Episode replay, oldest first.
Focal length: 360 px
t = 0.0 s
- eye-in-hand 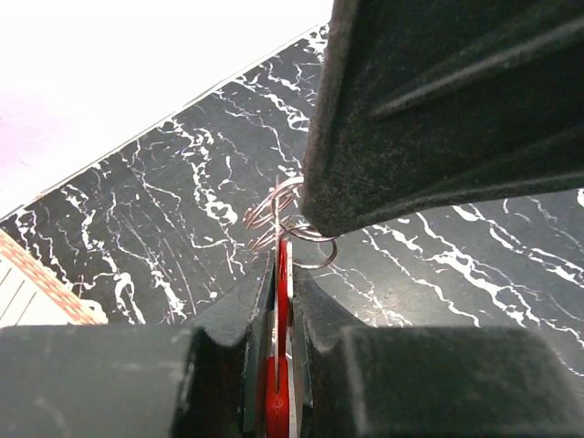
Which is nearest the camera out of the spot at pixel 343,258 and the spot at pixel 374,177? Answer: The spot at pixel 374,177
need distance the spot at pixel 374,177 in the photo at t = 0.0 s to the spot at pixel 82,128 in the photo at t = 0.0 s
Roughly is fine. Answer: 489 millimeters
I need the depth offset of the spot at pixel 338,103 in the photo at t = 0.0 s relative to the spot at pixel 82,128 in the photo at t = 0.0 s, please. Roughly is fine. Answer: -395 millimeters
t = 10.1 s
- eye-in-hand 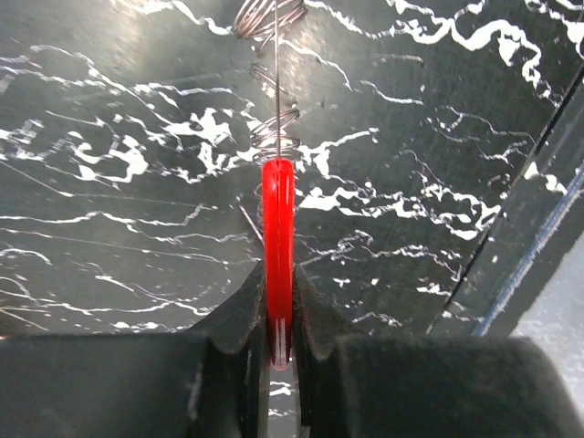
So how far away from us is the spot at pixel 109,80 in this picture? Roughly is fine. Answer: 205 millimeters
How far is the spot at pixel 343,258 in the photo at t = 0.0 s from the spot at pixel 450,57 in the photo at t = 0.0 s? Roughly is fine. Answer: 317 millimeters
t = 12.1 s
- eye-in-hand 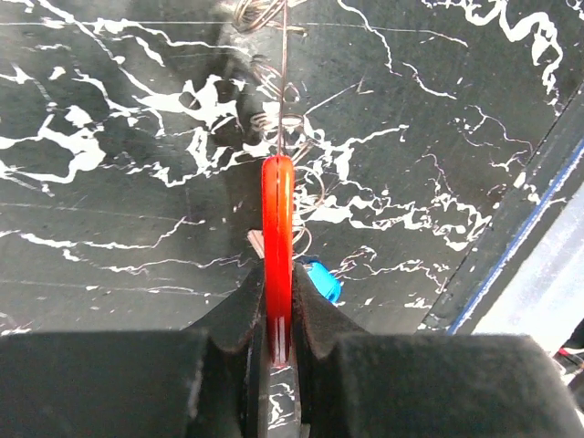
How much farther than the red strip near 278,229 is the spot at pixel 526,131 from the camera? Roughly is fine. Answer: 193 millimeters
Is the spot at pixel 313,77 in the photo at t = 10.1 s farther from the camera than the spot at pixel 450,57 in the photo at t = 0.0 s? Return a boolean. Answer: True
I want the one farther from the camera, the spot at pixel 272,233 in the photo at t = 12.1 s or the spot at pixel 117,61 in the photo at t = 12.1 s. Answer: The spot at pixel 117,61 in the photo at t = 12.1 s
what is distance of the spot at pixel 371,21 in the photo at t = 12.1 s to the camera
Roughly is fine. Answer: 168 millimeters
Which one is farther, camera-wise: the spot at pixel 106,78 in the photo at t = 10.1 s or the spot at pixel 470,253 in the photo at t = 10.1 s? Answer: The spot at pixel 470,253 in the photo at t = 10.1 s
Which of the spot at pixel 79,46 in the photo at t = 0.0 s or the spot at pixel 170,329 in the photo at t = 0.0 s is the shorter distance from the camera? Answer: The spot at pixel 170,329 in the photo at t = 0.0 s
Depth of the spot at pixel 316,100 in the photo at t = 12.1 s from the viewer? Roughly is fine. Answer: 175 millimeters
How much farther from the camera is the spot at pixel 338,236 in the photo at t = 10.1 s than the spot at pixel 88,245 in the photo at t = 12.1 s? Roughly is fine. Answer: 142 millimeters
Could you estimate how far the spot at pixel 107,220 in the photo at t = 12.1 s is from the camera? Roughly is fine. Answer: 155 millimeters
